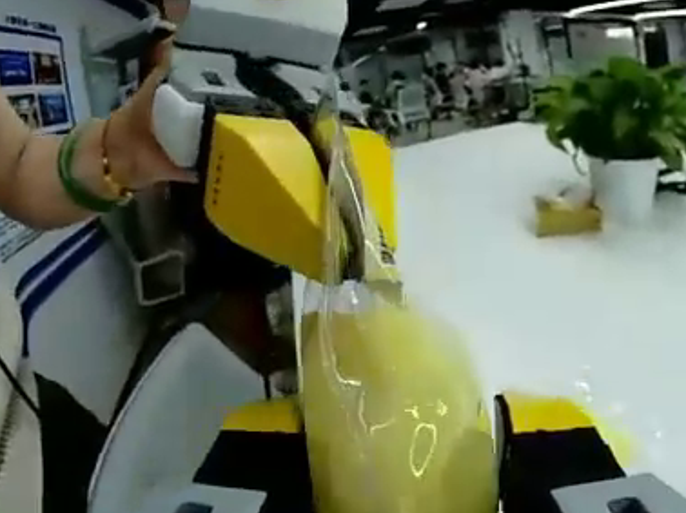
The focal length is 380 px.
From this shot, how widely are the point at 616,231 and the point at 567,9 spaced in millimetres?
5207

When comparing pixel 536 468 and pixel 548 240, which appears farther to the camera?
pixel 548 240

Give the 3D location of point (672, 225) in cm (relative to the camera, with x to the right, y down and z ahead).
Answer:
(60.2, -4.7, 51.5)

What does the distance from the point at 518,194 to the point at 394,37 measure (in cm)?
515.3

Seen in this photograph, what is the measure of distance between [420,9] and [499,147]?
4.659 metres

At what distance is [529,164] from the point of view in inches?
41.24

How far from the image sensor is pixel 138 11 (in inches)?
97.91

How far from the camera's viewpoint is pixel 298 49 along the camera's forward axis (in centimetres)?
15.3

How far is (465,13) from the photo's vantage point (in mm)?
4468

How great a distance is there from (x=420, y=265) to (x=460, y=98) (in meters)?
5.122

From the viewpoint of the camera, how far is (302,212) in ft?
0.235

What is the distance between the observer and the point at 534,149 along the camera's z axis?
118.7cm

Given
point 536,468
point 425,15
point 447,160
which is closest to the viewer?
point 536,468

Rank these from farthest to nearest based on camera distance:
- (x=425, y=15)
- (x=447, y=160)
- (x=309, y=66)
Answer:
(x=425, y=15) → (x=447, y=160) → (x=309, y=66)

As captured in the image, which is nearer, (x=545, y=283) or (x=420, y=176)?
(x=545, y=283)

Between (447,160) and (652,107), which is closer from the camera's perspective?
(652,107)

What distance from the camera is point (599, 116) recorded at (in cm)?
51.5

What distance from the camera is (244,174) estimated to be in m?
0.080

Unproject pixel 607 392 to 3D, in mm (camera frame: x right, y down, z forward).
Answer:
(261, 147, 306)

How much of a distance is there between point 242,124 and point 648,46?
5.843 meters

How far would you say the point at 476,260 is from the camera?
0.630 metres

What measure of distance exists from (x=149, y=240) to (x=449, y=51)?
4836mm

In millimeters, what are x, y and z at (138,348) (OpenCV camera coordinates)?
(-1159, 524, 1896)
